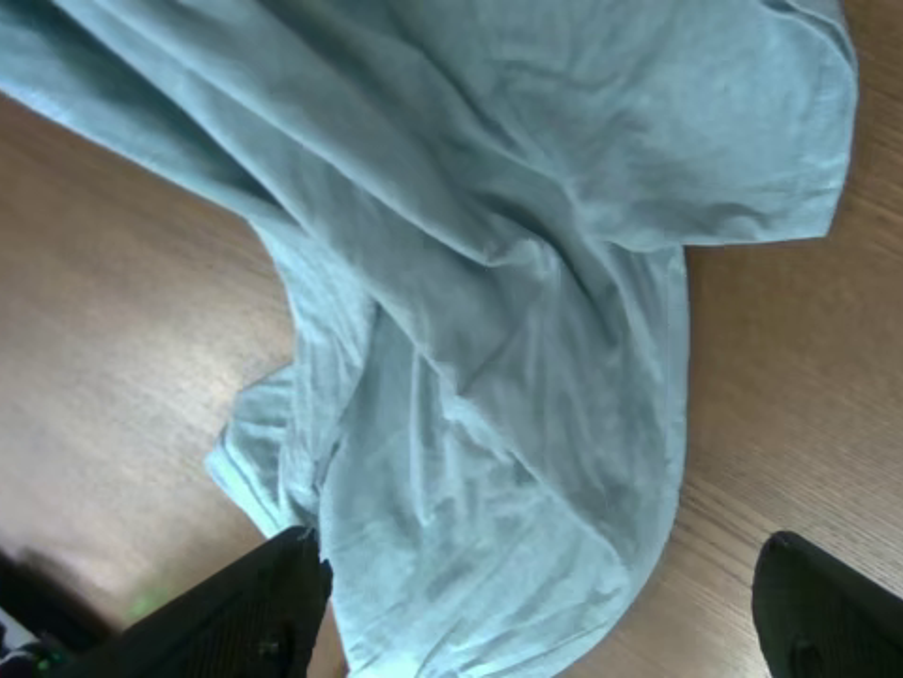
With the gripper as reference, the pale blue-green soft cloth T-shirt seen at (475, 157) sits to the left.
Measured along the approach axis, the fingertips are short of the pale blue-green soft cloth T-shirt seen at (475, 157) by 24 centimeters.
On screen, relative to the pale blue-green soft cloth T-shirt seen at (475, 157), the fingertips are lower.
